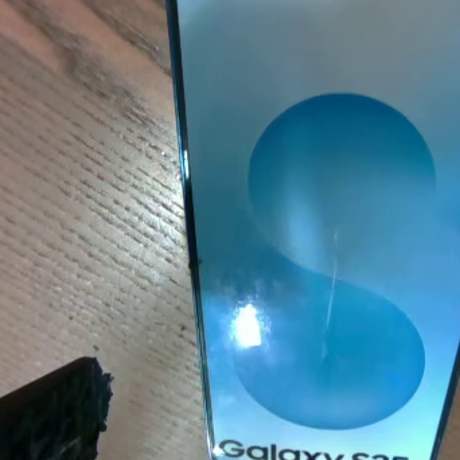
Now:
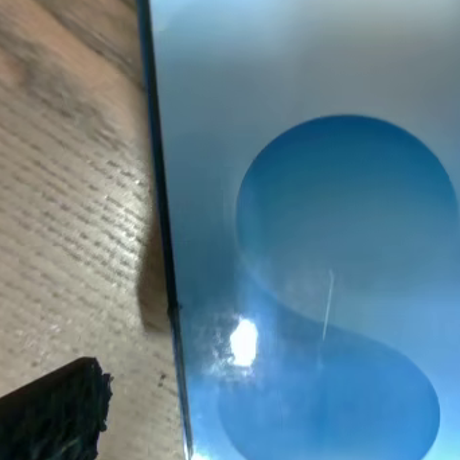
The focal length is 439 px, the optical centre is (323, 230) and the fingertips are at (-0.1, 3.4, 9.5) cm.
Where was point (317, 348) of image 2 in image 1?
[321, 301]
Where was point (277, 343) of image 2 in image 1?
[286, 296]
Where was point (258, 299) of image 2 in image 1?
[269, 254]
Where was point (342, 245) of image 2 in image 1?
[336, 206]
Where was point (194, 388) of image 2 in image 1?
[211, 340]
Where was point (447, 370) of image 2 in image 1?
[430, 316]
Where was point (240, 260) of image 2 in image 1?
[250, 219]
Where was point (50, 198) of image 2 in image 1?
[88, 168]
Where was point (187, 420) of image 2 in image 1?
[205, 369]
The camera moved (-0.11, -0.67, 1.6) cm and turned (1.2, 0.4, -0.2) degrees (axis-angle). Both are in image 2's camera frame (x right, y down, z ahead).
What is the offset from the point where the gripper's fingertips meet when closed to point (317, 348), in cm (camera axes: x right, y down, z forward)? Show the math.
In image 1: (321, 301)
Lens distortion: small
Without the rotation = (321, 301) rotated by (-1.2, -0.4, 0.2) degrees = (318, 310)
Parallax in y = 310 - 348 = -38 px
Pixels from centre = 310 - 230 = 80 px
Depth = (focal length × move down - pixels from centre × move ahead) / parallax = (439 × (-0.67) - 80 × 1.6) / (-38) = (-294.13 - 128) / (-38) = -422.13 / (-38) = 11.1 cm
Right of the camera = (x - centre x) × depth / focal length = (317 - 323) × 11.1 / 439 = -0.2 cm
Down from the camera = (y - centre y) × depth / focal length = (348 - 230) × 11.1 / 439 = 3.0 cm
From the fingertips = (right, down, depth) - fingertips = (-0.2, 3.0, 11.1) - (-0.1, 3.4, 9.5) = (-0.1, -0.4, 1.6) cm
If I closed now, would that point be between the fingertips? no
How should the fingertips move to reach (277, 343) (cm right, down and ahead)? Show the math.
In image 1: (286, 296)
Lens distortion: small
Without the rotation = (286, 296) rotated by (-1.2, -0.4, 0.2) degrees = (283, 305)
Parallax in y = 305 - 343 = -38 px
Pixels from centre = 305 - 230 = 75 px
Depth = (focal length × move down - pixels from centre × move ahead) / parallax = (439 × (-0.67) - 75 × 1.6) / (-38) = (-294.13 - 120) / (-38) = -414.13 / (-38) = 10.9 cm
Right of the camera = (x - centre x) × depth / focal length = (277 - 323) × 10.9 / 439 = -1.1 cm
Down from the camera = (y - centre y) × depth / focal length = (343 - 230) × 10.9 / 439 = 2.8 cm
From the fingertips = (right, down, depth) - fingertips = (-1.1, 2.8, 10.9) - (-0.1, 3.4, 9.5) = (-1.0, -0.6, 1.4) cm
If I closed now, would that point be between the fingertips? maybe
